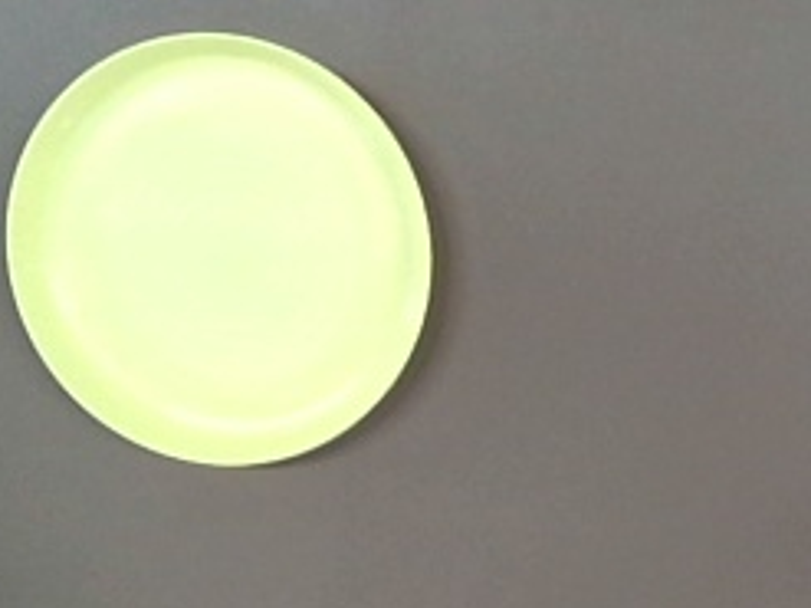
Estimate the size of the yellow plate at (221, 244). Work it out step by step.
True span ≈ 18.8 cm
Edge pixels: (219, 34), (219, 465)
Span in pixels = 465 - 34 = 431 px
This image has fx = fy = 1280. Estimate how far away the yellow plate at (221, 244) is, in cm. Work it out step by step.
Depth = focal length * true span / span in pixels = 1280 * 18.8 / 431 = 55.8 cm
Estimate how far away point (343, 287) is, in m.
0.565
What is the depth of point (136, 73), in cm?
54.3
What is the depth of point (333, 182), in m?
0.554
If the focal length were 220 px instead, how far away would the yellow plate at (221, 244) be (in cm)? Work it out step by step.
Depth = focal length * true span / span in pixels = 220 * 18.8 / 431 = 9.6 cm
